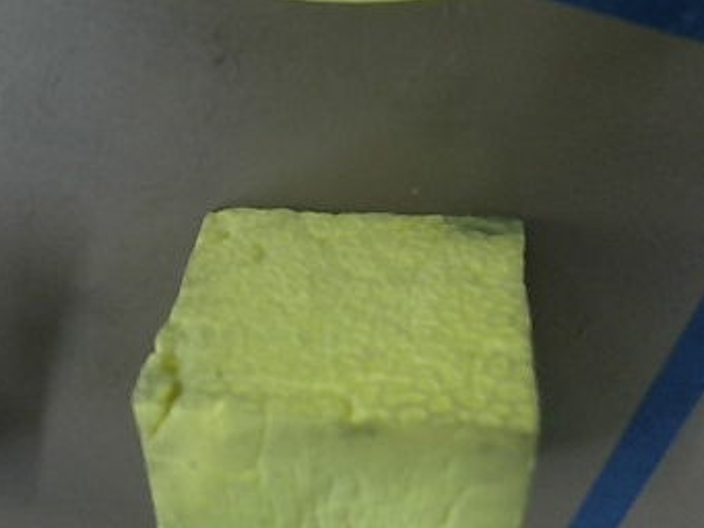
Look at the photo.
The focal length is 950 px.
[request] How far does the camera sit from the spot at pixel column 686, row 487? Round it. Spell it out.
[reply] eight inches
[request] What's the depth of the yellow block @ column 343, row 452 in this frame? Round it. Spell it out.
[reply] five inches
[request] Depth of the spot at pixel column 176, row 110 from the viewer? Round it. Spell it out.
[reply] seven inches
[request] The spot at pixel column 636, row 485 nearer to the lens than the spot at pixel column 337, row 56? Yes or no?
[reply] no
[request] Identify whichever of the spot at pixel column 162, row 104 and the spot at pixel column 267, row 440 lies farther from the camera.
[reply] the spot at pixel column 162, row 104
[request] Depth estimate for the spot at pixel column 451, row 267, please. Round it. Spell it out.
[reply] seven inches
